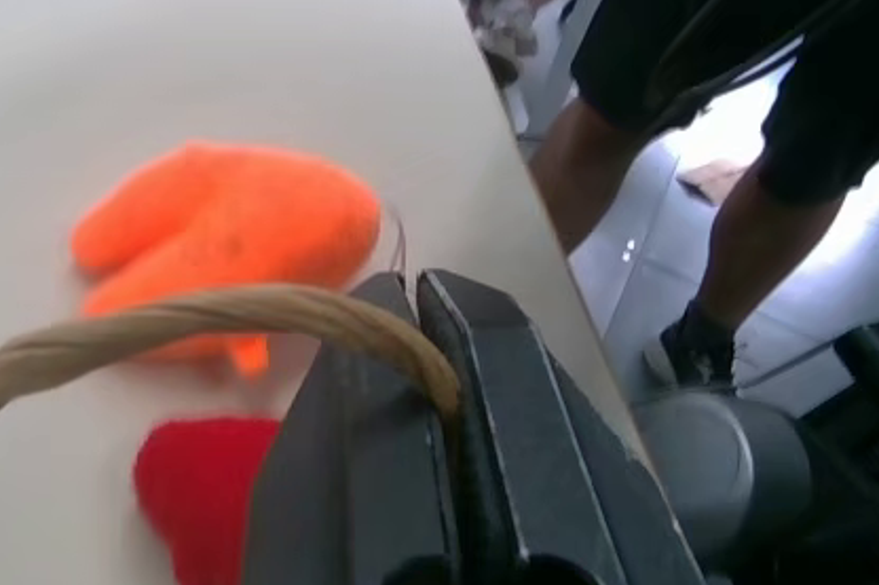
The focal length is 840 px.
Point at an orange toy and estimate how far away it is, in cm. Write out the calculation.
Pixel: (210, 216)
Edges: (73, 236), (379, 203)
Apparent size = sqrt((379 - 73)**2 + (236 - 203)**2) = 308 px
Real size ~ 11.6 cm
Depth = focal length * real size / apparent size = 840 * 11.6 / 308 = 31.6 cm
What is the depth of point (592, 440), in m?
0.067
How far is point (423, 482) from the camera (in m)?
0.061
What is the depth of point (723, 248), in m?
1.044
